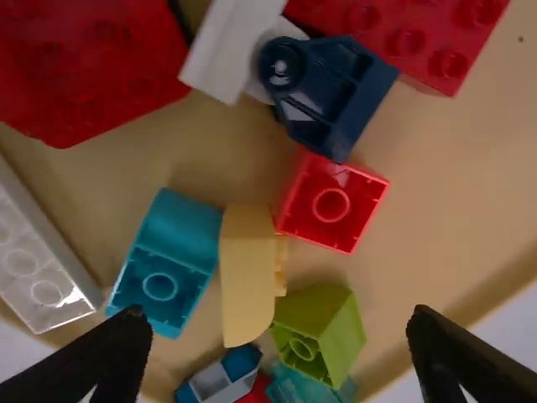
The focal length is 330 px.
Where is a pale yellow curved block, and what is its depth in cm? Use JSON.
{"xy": [247, 273], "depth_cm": 11.7}
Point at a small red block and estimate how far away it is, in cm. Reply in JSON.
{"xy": [332, 206], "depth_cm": 12.5}
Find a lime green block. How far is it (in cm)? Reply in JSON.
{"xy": [324, 328], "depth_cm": 13.6}
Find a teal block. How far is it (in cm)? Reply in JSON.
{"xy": [164, 264], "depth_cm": 13.0}
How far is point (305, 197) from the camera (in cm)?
12.3
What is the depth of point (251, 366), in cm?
15.9
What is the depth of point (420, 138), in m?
0.134
